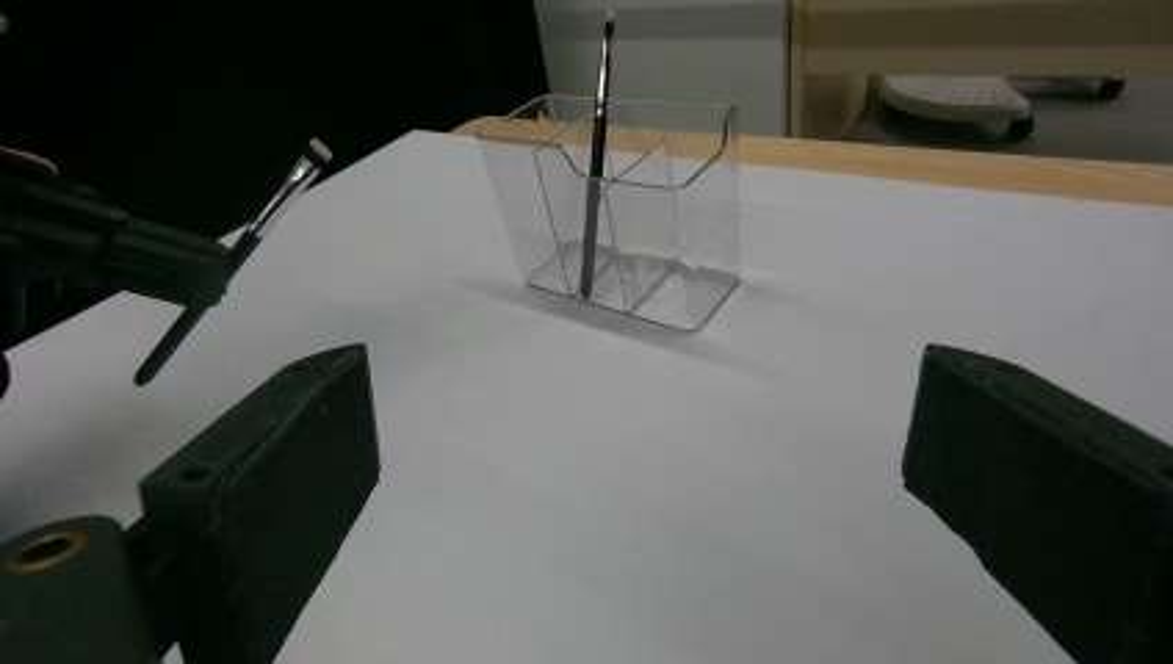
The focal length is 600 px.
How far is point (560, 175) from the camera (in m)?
0.304
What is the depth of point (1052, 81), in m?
1.836
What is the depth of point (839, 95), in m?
1.677
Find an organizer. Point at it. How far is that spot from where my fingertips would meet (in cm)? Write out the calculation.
Where the fingertips would meet: pixel (632, 366), depth ≈ 11.2 cm
Organizer: pixel (665, 272), depth ≈ 30.2 cm
Forward = object depth - fingertip depth = 30.2 - 11.2 = 19.0 cm
Right of the fingertips ≈ 3.1 cm
Down from the fingertips ≈ -3.6 cm
Straight-line distance = √(forward² + right² + down²) = √(19.0² + 3.1² + (-3.6)²) = 19.6 cm
